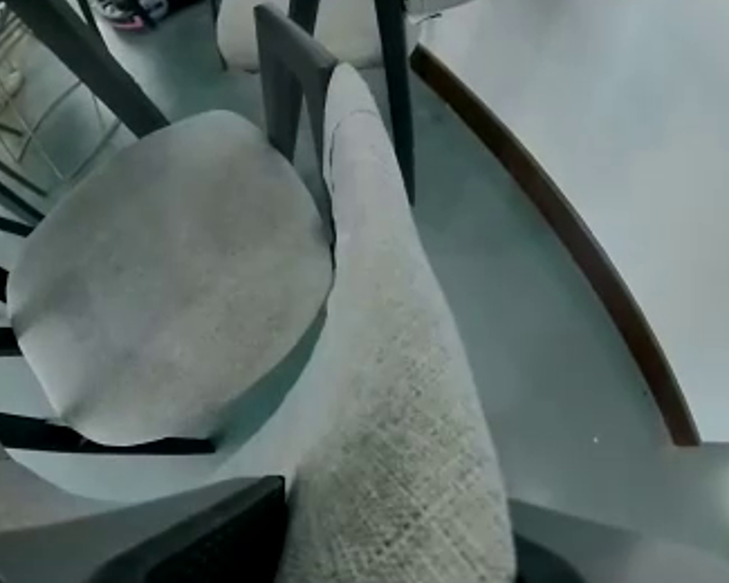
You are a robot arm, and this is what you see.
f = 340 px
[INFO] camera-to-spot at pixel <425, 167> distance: 93.3 centimetres
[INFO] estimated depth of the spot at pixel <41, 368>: 29.1 centimetres
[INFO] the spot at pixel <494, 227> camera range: 88.8 centimetres
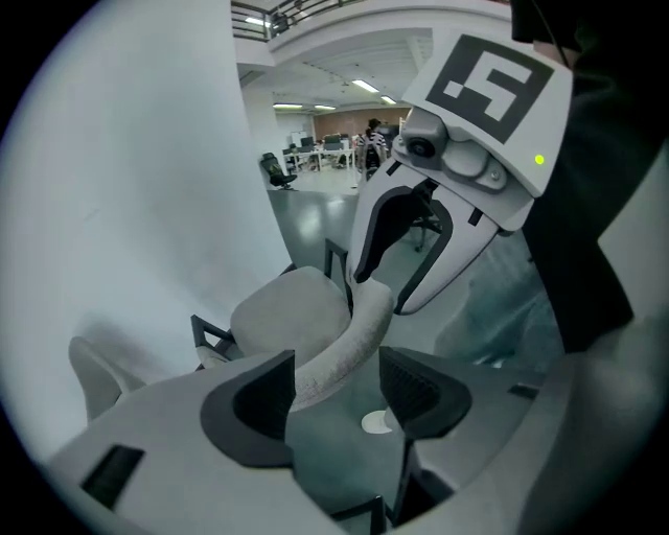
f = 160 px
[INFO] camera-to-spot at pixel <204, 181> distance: 51.6 centimetres
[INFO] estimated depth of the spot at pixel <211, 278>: 69.8 centimetres
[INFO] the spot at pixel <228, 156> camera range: 56.1 centimetres
